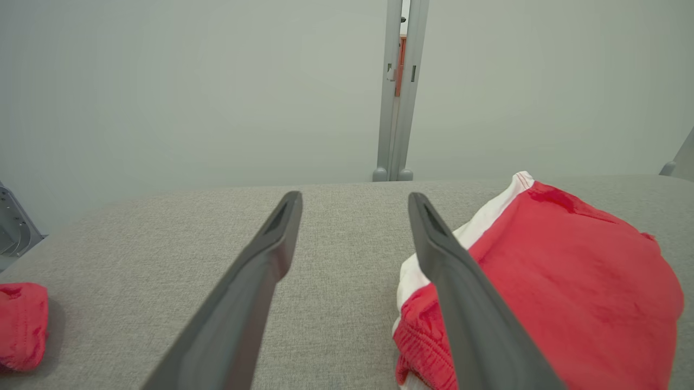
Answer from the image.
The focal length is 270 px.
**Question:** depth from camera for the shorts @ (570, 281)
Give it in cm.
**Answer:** It's about 20 cm away.

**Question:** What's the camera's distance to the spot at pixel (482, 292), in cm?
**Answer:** 7 cm.

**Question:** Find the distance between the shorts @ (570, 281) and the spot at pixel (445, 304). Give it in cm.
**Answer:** About 20 cm apart.

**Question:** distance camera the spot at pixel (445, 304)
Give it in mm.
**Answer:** It's roughly 74 mm from the lens.

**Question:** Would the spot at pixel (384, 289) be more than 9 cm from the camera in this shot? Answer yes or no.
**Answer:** yes

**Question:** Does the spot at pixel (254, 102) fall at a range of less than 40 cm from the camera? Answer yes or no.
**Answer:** no

